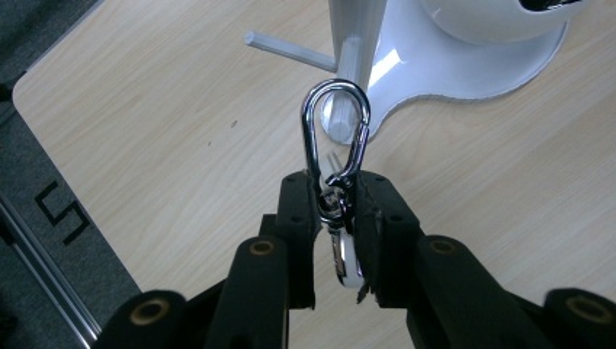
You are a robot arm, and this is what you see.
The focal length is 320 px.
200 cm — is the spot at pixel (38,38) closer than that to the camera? yes
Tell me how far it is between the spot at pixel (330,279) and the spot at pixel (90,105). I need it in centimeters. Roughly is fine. 33 cm
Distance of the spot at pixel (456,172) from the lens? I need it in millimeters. 300 mm
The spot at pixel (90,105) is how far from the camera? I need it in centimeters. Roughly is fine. 35 cm
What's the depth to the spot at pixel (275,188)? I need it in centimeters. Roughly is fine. 32 cm
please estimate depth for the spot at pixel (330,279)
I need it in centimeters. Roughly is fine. 31 cm
